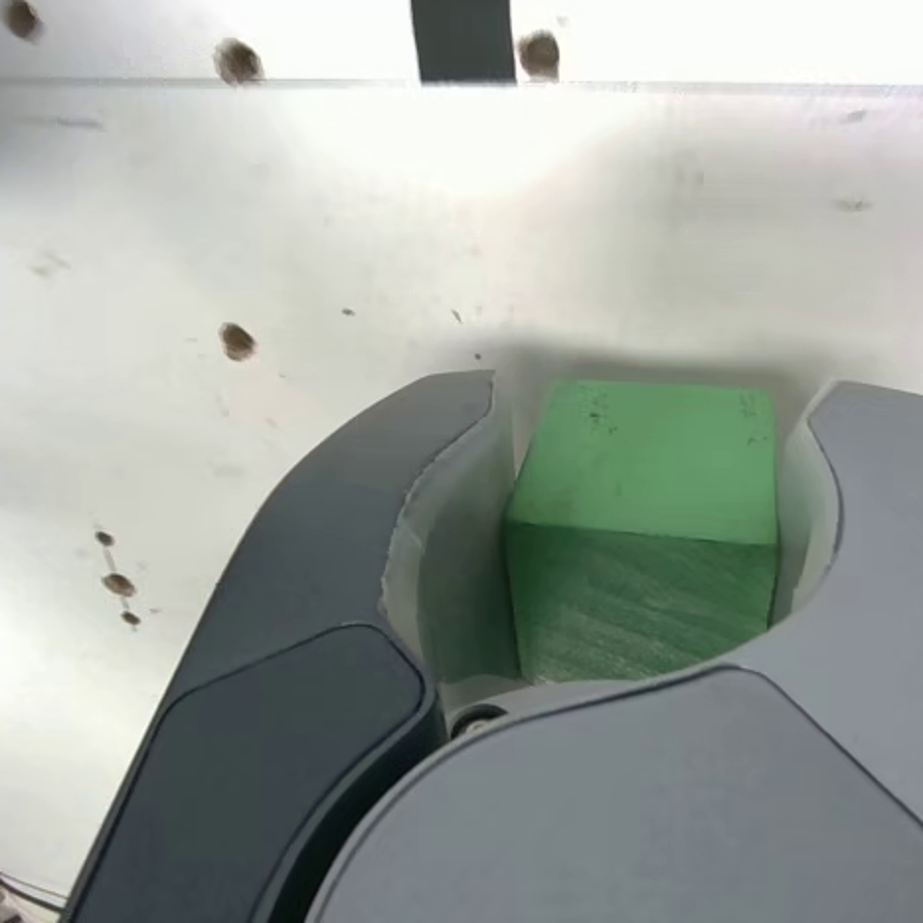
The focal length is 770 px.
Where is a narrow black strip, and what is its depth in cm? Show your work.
Location: (463, 24)
Opposite edges: (413, 30), (510, 27)
Size in the image = sqrt((510 - 413)**2 + (30 - 27)**2) = 97 px
Real size ~ 1.9 cm
Distance from the camera = focal length * real size / size in the image = 770 * 1.9 / 97 = 15.1 cm
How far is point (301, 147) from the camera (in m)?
0.169
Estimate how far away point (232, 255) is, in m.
0.188
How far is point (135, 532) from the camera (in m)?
0.249
